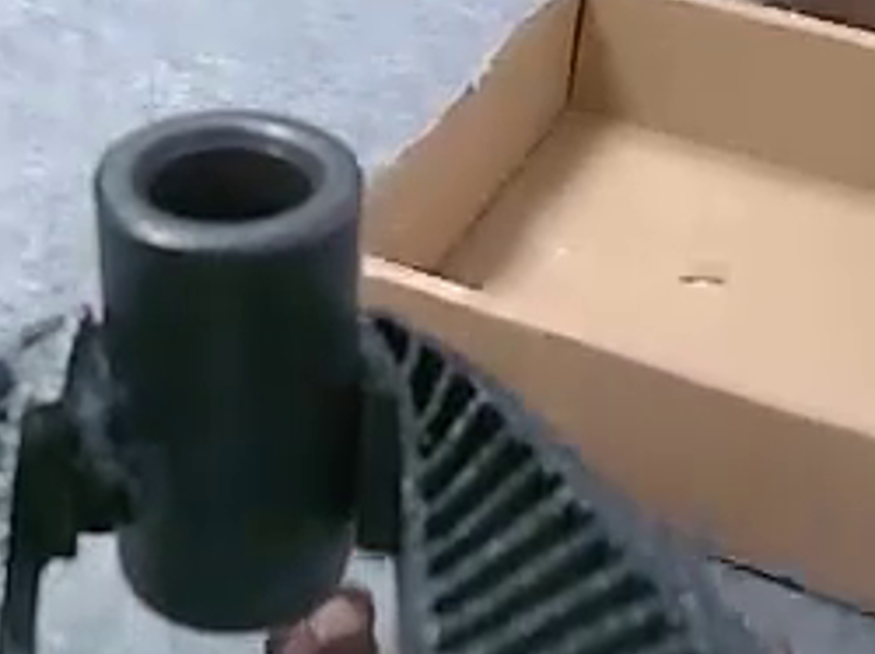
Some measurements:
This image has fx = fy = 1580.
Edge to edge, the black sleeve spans 0.9 inches.
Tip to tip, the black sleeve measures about 1.7 inches.
